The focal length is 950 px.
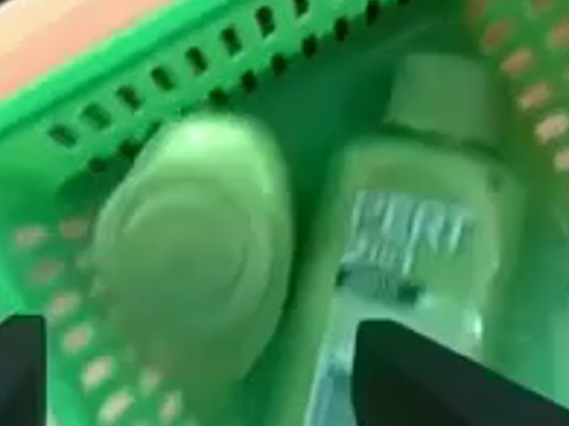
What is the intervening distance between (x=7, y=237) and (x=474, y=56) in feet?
0.338

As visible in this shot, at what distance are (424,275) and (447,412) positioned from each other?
9.7 cm

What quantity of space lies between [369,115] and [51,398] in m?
0.092

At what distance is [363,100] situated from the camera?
20.3 centimetres

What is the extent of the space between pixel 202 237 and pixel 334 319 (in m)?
0.038

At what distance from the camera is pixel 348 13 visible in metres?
0.186

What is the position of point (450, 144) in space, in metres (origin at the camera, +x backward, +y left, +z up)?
(-0.190, -0.031, 0.013)

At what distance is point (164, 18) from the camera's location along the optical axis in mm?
155

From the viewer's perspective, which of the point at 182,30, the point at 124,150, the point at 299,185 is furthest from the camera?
the point at 299,185

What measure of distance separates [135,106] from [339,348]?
0.193ft

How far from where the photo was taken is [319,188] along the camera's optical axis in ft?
0.666

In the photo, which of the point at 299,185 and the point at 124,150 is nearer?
the point at 124,150

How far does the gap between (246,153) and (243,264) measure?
0.018 meters

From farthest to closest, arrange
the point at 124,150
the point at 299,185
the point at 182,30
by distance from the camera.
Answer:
1. the point at 299,185
2. the point at 124,150
3. the point at 182,30

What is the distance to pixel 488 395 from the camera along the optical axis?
0.289 ft

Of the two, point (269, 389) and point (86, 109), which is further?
point (269, 389)

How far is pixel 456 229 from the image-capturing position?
18.2 cm

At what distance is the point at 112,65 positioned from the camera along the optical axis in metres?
0.154

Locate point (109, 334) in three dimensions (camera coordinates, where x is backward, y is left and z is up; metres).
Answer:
(-0.171, 0.032, -0.022)

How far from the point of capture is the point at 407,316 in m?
0.181

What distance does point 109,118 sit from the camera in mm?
166

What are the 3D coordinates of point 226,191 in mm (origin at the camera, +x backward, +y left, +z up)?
(-154, 10, 4)
